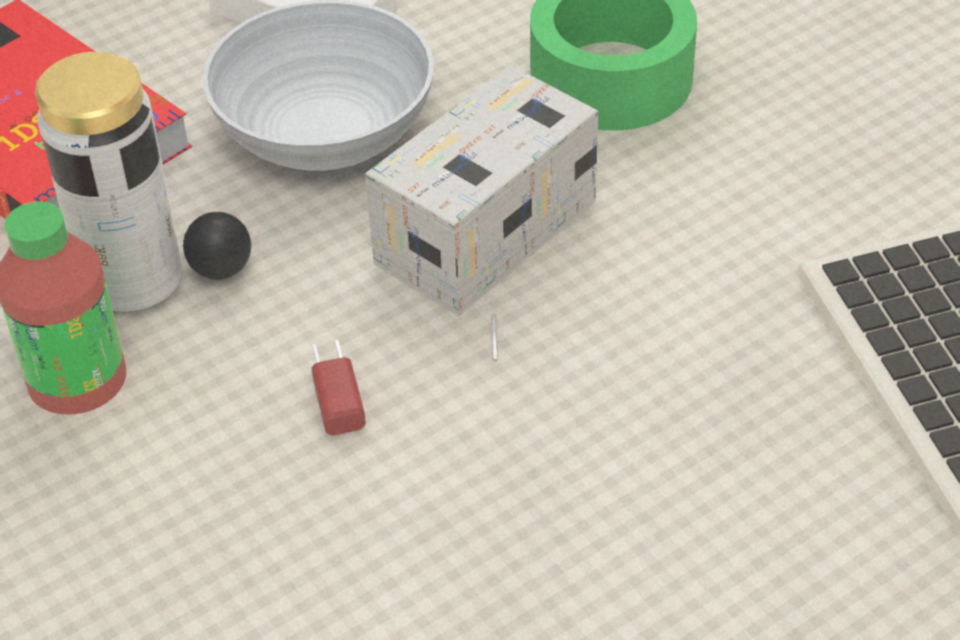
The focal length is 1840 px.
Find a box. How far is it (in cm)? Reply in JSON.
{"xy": [482, 188], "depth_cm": 102.1}
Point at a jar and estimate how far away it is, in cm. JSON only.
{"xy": [110, 174], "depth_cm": 98.2}
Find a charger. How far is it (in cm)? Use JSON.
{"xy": [338, 394], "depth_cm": 99.1}
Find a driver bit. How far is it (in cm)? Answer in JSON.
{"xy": [494, 337], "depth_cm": 103.9}
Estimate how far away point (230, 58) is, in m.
1.165
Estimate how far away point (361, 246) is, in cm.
109.7
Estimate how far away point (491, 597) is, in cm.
91.9
